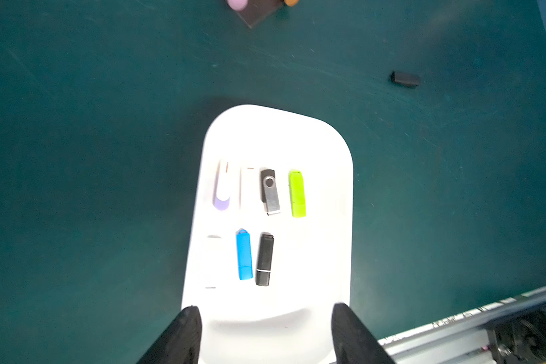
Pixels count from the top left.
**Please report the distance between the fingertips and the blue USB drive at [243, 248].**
177 millimetres

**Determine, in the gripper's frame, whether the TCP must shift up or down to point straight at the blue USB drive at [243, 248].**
down

